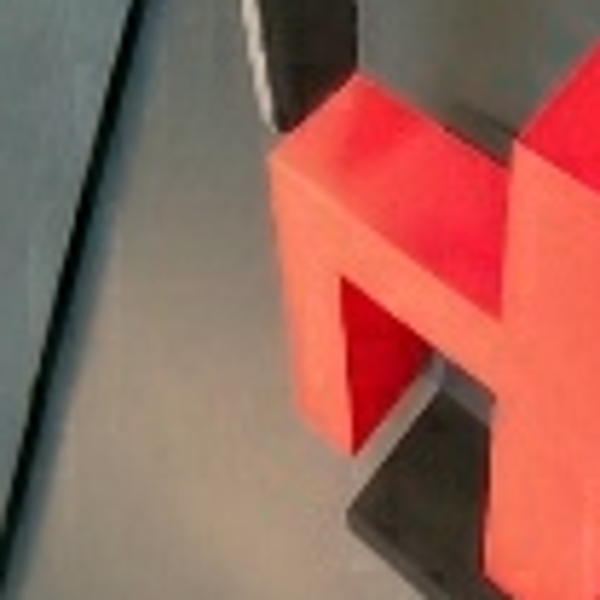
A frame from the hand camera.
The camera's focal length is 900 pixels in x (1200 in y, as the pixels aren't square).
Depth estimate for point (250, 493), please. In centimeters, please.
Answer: 30.1 centimeters
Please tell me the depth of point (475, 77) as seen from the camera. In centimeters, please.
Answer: 25.5 centimeters
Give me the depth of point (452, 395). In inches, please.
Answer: 9.8 inches
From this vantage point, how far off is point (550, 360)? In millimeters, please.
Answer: 164 millimeters
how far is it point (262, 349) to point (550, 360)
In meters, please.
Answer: 0.146 meters
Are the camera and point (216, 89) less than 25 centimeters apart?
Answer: no
